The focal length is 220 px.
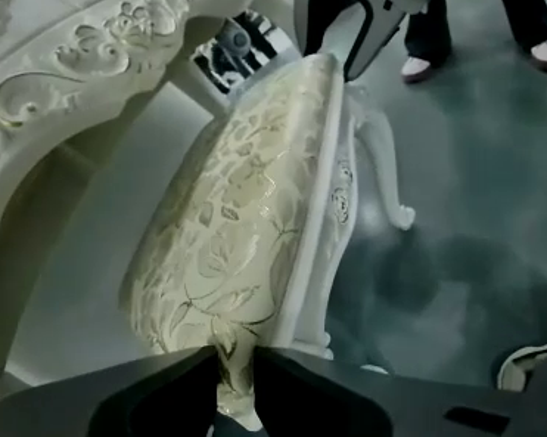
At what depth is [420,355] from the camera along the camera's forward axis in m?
0.35

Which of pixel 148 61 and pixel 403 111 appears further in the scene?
pixel 403 111

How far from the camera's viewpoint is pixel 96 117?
0.12 metres

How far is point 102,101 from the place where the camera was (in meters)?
0.11

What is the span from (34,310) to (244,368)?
0.49 metres

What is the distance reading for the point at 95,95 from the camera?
0.349 ft

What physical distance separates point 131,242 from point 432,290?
0.68m

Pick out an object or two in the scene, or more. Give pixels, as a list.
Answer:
- stool (245, 197)

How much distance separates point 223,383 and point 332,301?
1.557 ft

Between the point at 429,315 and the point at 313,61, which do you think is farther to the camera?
the point at 429,315

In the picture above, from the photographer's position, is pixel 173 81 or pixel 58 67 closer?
pixel 58 67

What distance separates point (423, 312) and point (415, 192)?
0.29m

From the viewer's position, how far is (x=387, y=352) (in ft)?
1.27

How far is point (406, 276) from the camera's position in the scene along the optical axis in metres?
0.45

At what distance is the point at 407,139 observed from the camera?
0.62 m

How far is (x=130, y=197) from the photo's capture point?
482mm

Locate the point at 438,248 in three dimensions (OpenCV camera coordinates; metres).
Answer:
(0.360, 0.058, 0.440)

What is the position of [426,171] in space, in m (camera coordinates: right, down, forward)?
(0.401, -0.124, 0.541)
